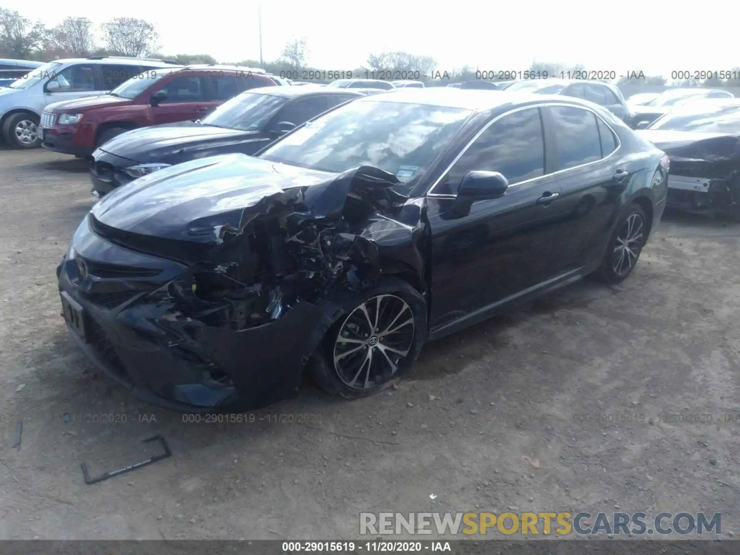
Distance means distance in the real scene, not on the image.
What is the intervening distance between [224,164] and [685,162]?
6.23 metres

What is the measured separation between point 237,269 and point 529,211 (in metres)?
2.15

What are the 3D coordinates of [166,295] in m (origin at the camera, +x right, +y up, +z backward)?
(-0.96, -0.08, -2.89)

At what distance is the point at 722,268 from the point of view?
245 inches

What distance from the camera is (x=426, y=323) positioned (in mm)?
3809

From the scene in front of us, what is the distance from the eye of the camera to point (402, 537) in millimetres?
2729

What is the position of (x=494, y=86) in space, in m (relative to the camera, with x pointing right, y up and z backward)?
(4.20, 6.43, -20.61)

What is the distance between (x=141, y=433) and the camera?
3.28 metres

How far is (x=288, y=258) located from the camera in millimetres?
3064

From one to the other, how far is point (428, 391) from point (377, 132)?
5.82 feet

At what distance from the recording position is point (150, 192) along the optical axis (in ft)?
11.8

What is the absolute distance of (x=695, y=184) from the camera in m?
7.68

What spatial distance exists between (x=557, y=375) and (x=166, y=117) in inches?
328

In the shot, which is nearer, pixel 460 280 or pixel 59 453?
pixel 59 453

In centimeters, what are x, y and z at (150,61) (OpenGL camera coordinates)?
(-466, 458, -1295)

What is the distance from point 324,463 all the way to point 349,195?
1.40 m

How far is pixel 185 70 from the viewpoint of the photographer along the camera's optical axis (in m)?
10.4

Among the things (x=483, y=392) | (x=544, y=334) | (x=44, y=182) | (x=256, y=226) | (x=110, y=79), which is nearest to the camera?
(x=256, y=226)

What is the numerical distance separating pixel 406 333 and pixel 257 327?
1067 mm

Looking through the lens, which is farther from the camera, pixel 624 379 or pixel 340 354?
pixel 624 379

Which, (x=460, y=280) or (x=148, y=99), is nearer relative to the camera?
(x=460, y=280)

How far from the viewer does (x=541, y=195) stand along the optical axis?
13.9 feet

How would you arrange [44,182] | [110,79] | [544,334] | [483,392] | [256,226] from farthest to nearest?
[110,79] → [44,182] → [544,334] → [483,392] → [256,226]
